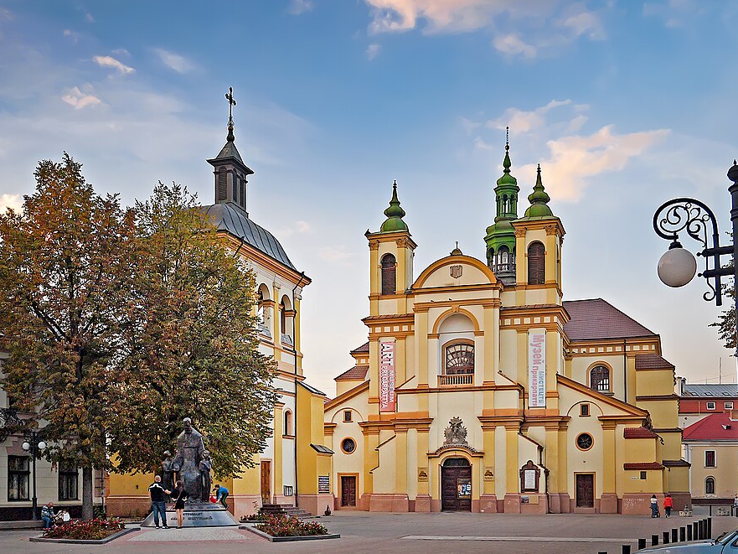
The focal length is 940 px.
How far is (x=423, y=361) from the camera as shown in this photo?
5517 centimetres

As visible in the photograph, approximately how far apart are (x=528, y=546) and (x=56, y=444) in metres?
16.4

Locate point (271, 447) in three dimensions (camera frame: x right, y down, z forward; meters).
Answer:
(-4.23, 7.42, 41.24)

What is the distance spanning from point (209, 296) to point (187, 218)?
137 inches

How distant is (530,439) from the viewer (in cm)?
5252

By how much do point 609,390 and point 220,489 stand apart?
35588 mm

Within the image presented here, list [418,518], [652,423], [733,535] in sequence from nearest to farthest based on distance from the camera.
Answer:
[733,535] < [418,518] < [652,423]

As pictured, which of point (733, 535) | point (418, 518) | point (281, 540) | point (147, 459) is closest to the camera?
point (733, 535)

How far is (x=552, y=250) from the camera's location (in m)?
54.0

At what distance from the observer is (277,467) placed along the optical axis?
1634 inches

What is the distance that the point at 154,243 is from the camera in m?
31.4

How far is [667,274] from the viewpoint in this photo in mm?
9685

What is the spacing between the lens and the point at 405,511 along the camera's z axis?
53.4 metres

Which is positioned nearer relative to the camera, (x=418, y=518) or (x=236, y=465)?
(x=236, y=465)

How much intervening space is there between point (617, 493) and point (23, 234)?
3519 centimetres

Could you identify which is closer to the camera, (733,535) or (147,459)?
(733,535)

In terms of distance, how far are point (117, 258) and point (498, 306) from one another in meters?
28.4

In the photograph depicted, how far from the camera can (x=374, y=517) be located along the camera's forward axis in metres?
45.6

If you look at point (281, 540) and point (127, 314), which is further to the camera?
point (127, 314)

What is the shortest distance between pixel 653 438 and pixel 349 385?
902 inches

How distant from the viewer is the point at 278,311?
4331cm

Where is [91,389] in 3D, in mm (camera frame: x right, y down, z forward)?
(-8568, 3471, 29381)

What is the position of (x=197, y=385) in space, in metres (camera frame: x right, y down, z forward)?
(-5.41, 3.43, 29.86)
